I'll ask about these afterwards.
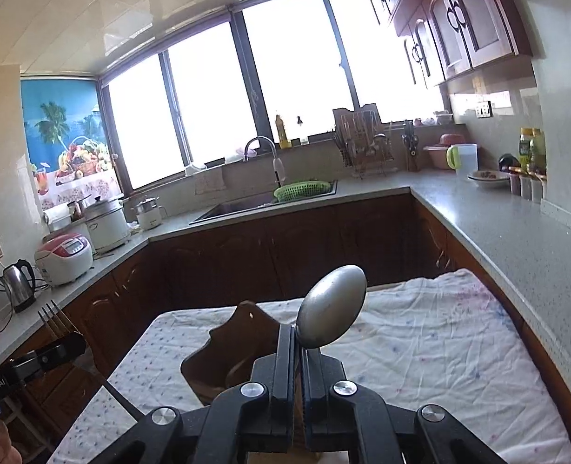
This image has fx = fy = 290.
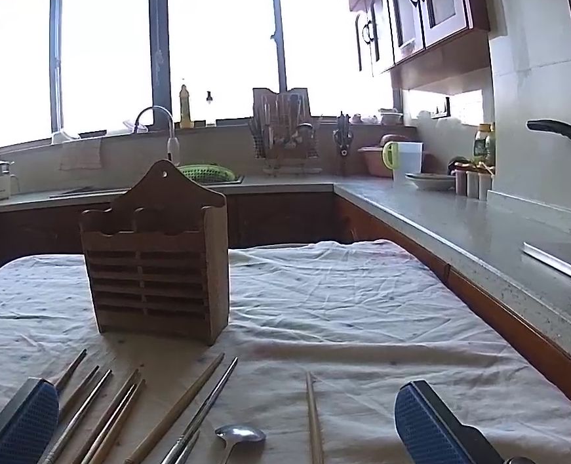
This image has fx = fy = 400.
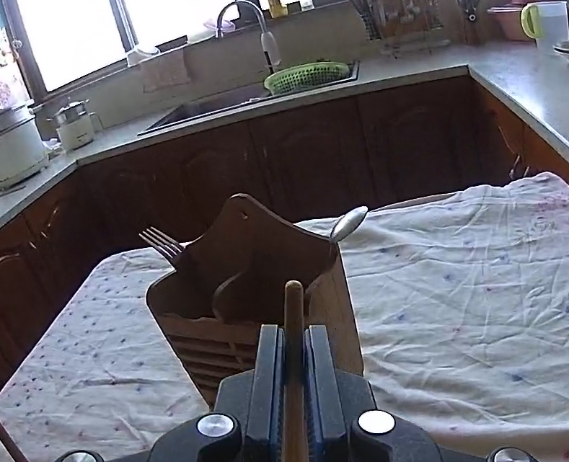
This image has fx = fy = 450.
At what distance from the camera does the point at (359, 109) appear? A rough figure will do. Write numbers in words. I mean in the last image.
one hundred twenty-nine centimetres
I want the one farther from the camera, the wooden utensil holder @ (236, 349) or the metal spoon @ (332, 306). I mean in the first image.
the wooden utensil holder
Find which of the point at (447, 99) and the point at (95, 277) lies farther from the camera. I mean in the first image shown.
the point at (447, 99)
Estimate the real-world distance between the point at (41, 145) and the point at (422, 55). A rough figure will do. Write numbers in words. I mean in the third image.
one hundred fifty-two centimetres
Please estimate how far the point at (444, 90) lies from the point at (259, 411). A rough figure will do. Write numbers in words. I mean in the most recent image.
one hundred thirty centimetres
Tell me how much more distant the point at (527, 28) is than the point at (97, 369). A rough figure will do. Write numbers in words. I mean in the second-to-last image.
thirty-six centimetres
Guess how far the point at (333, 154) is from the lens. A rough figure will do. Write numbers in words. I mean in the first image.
one hundred sixty-nine centimetres
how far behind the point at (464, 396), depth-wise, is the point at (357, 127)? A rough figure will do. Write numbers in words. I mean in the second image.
one hundred sixty-four centimetres
